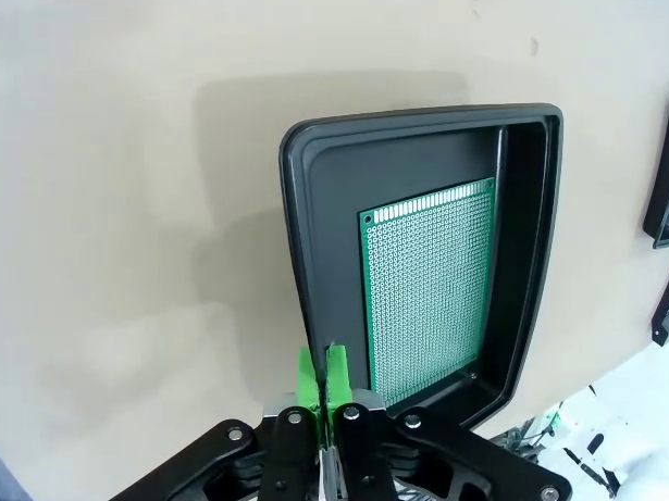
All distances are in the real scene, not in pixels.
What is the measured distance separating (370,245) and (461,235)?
50 mm

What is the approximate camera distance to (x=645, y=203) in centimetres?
34.3

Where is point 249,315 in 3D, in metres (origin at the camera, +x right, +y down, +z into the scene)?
(-0.046, 0.035, 0.207)

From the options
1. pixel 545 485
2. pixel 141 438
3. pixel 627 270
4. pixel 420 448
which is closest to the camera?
pixel 545 485

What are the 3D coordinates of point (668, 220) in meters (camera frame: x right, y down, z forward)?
(0.443, -0.042, 0.386)

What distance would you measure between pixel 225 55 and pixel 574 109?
0.241 m

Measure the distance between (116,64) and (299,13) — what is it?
8.1cm

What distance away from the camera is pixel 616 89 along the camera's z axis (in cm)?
25.0

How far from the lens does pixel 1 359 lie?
15.6 centimetres

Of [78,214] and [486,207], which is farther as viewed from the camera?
[486,207]

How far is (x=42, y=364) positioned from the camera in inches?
6.63

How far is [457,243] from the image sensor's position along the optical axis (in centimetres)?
17.7

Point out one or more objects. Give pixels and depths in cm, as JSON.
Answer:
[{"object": "green BCB", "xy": [430, 287], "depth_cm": 17.9}]

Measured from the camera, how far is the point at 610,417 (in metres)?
0.683

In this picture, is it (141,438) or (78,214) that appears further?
(141,438)

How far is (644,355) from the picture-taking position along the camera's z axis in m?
1.349

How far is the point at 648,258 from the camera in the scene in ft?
1.337
